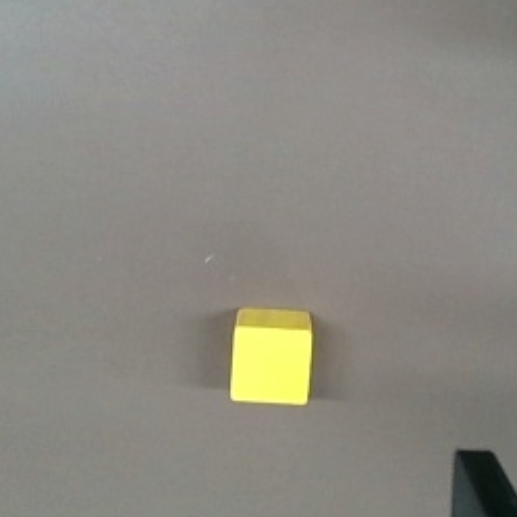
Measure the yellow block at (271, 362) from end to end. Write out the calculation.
True size ≈ 5.9 cm
Edges: (269, 401), (274, 310)
Apparent size = sqrt((274 - 269)^2 + (401 - 310)^2) = 91 px
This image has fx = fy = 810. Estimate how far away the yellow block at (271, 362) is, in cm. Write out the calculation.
Distance = focal length * true size / apparent size = 810 * 5.9 / 91 = 52.5 cm
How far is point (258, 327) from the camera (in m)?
0.514
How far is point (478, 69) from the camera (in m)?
0.542
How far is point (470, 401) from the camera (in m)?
0.561
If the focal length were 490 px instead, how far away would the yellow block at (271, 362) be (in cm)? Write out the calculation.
Distance = focal length * true size / apparent size = 490 * 5.9 / 91 = 31.8 cm
